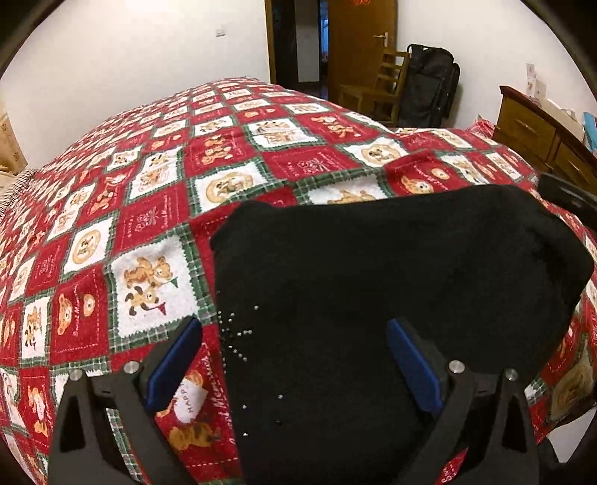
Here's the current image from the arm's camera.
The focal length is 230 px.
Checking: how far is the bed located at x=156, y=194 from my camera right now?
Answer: 23.5 centimeters.
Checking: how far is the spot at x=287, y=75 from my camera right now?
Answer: 290.0 centimeters.
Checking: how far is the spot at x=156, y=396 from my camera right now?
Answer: 5.6 centimeters.
